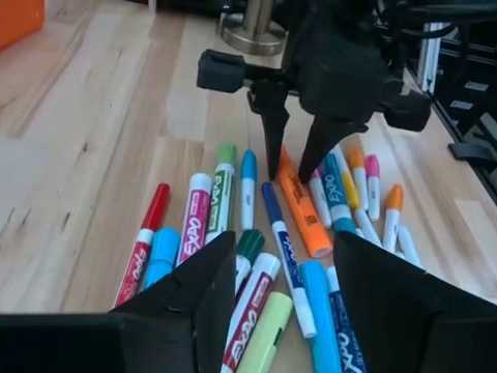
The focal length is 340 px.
### Would swinging the camera left bring the orange bin at (12, 20) closer to the middle of the image?
yes

### Suppose a toss meant for the light green marker at (220, 219) hit the blue marker at (300, 300) instead. Did it go wide to the left or right of the target, as seen by the camera?
right

### If the picture were mirrored vertically, on which side of the light green marker at (220, 219) would the blue marker at (300, 300) show up, left or right?
right

